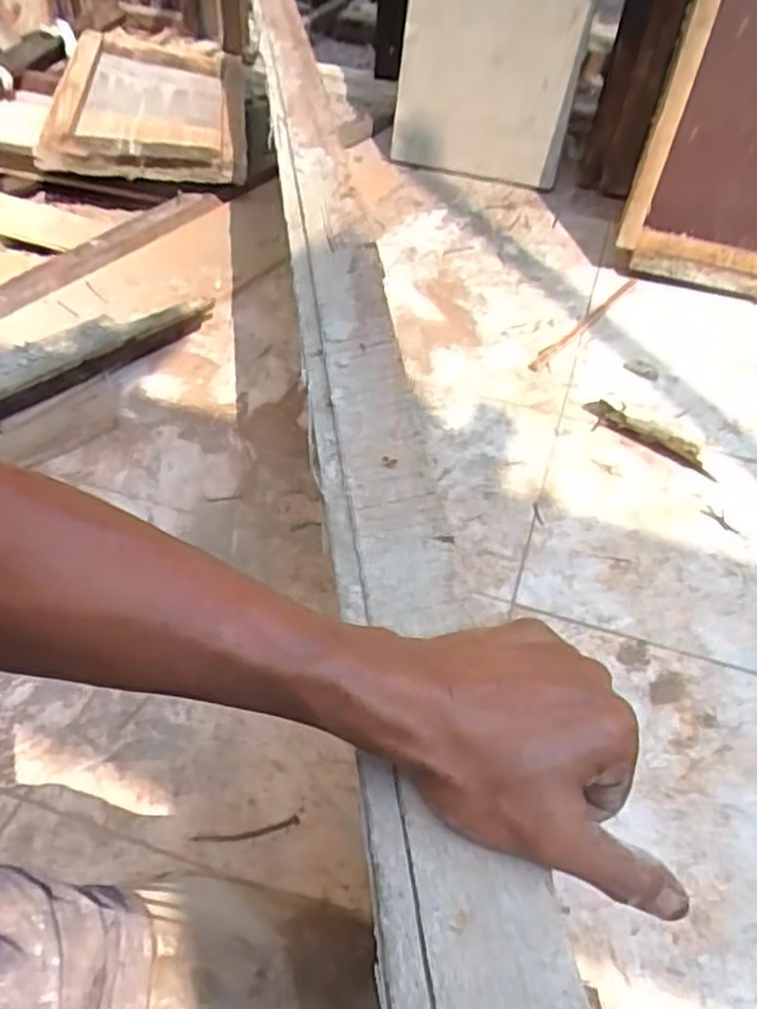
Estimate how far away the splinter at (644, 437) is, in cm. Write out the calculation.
Endpoints: (582, 406), (702, 461)
Real size ~ 20.0 cm
Size in pixels = sqrt((702 - 582)**2 + (461 - 406)**2) = 132 px
Focal length ~ 750 px
Distance from the camera = focal length * real size / size in pixels = 750 * 20.0 / 132 = 113.6 cm
